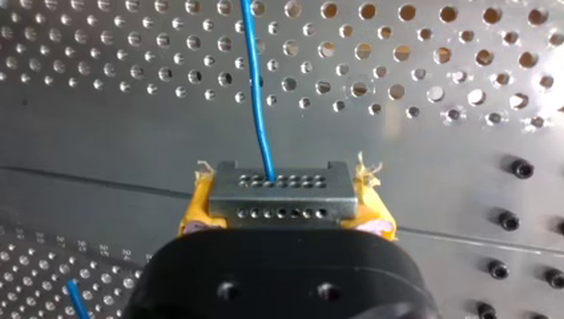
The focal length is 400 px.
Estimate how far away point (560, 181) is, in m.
0.21
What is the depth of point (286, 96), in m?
0.23
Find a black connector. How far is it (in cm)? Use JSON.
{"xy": [510, 222], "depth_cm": 22.0}
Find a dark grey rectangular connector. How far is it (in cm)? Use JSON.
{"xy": [307, 200], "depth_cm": 11.5}
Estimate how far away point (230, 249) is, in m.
0.08
